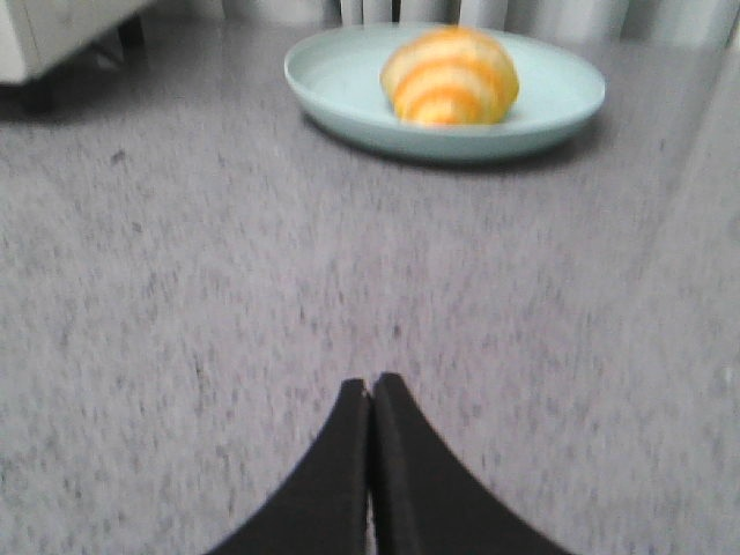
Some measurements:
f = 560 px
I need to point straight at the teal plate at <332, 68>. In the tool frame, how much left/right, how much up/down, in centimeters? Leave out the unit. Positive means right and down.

[-2.7, -6.0]

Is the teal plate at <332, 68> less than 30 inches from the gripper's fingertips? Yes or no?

Yes

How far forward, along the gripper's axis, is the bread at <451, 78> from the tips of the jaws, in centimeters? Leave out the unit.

24.0

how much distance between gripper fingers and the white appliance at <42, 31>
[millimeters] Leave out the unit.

314

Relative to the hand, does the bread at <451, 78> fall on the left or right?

right

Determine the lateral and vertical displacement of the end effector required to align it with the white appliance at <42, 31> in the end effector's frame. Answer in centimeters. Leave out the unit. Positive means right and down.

[-18.0, -8.1]

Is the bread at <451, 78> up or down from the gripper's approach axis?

up

